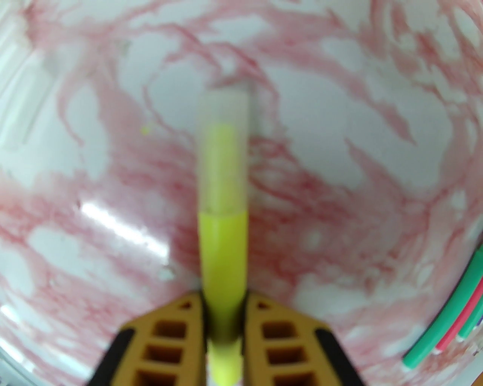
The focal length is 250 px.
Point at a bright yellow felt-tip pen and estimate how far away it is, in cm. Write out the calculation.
Position in the image: (223, 107)
Endpoints: (198, 235), (247, 236)
Apparent size = √((247 - 198)² + (236 - 235)²) = 49 px
True size ≈ 1.5 cm
Depth = focal length × true size / apparent size = 250 × 1.5 / 49 = 7.7 cm
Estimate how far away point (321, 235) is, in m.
0.086
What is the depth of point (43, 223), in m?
0.091
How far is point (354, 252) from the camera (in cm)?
8.7
